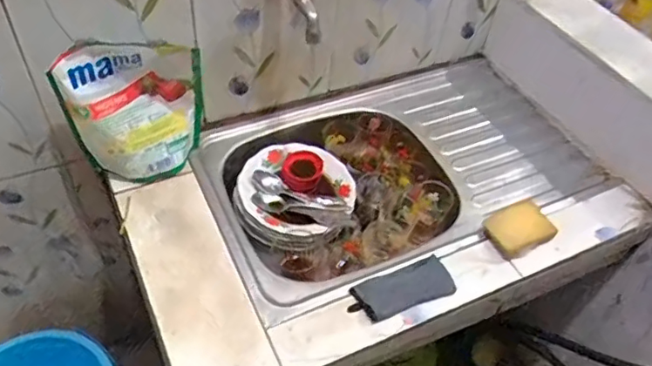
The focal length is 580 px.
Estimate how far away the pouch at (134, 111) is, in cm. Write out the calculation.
Endpoints: (45, 74), (201, 74)
Physical size ≈ 23.5 cm
Size in pixels = 201 - 45 = 156 px
Depth = focal length · physical size / size in pixels = 580 · 23.5 / 156 = 87.4 cm
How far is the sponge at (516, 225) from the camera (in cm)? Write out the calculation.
Endpoints: (491, 242), (544, 214)
Physical size ≈ 9.9 cm
Size in pixels = √((544 - 491)² + (242 - 214)²) = 60 px
Depth = focal length · physical size / size in pixels = 580 · 9.9 / 60 = 95.7 cm
